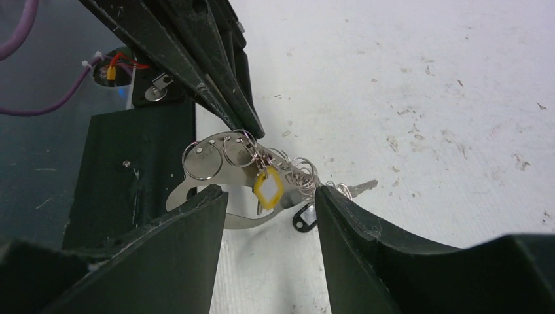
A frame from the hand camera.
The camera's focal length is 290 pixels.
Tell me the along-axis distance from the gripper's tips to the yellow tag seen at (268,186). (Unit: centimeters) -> roughly 2.3 centimeters
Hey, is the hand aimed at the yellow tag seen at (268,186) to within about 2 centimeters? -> no
